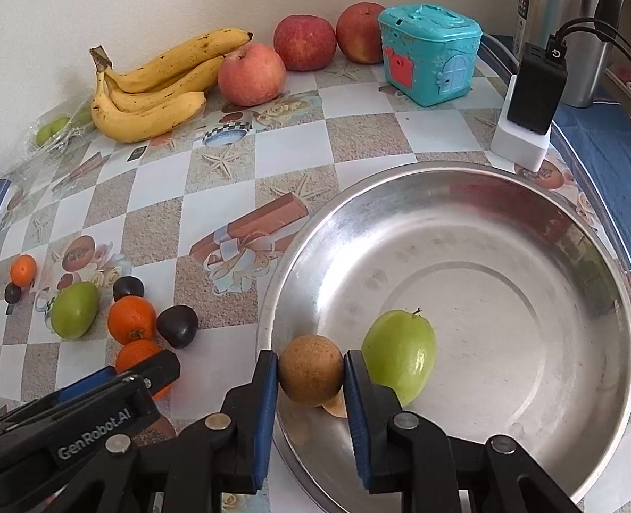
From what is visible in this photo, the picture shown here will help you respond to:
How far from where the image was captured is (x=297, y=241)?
0.19 metres

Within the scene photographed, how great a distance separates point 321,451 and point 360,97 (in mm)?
309

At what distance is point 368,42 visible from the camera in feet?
1.00

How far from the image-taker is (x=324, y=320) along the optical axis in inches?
7.73

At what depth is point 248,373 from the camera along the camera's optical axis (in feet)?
0.63

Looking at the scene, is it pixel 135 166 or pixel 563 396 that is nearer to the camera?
pixel 563 396

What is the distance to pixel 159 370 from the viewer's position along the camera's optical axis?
158 millimetres

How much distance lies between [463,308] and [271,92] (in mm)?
272

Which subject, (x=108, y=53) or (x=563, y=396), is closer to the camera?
(x=563, y=396)

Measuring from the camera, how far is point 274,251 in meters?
0.23

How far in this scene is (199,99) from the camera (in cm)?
31.3

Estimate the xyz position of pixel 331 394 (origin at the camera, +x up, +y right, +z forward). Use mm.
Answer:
(-51, 6, 113)

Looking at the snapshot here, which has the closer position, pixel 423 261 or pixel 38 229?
pixel 423 261

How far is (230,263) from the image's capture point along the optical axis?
0.23 metres

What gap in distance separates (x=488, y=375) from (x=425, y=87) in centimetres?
24.9

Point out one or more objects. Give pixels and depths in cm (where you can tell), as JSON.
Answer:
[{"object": "teal box", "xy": [428, 55], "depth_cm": 22.9}, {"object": "steel flask", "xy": [566, 1]}, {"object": "steel bowl", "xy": [495, 241], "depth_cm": 20.5}, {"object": "black charger", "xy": [536, 89], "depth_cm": 18.1}, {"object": "smaller brown fruit", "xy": [310, 370], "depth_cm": 11.0}]

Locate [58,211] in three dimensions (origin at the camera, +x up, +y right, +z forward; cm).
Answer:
(6.2, -31.7, 30.9)

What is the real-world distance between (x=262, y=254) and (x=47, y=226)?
1.003ft
